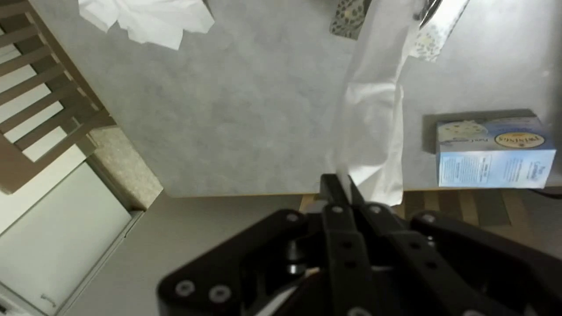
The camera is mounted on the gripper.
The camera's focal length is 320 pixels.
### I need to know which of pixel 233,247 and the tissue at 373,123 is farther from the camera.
The more distant is the tissue at 373,123.

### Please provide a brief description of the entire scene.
A black gripper reaches over a grey tabletop, with a strip of thin white material extending from its jaws. A crumpled white piece of similar material, a patterned item and a Twinings box also rest on the table. A brown slatted piece of furniture and a white panel are visible to the left.

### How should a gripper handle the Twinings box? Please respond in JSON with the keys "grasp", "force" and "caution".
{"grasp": "Close the jaws on two opposite sides of the box", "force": "gentle to moderate", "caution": "Avoid squeezing hard, as a thin carton may be crushed"}

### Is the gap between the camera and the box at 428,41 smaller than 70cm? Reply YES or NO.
YES

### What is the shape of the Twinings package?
The package is a rectangular box.

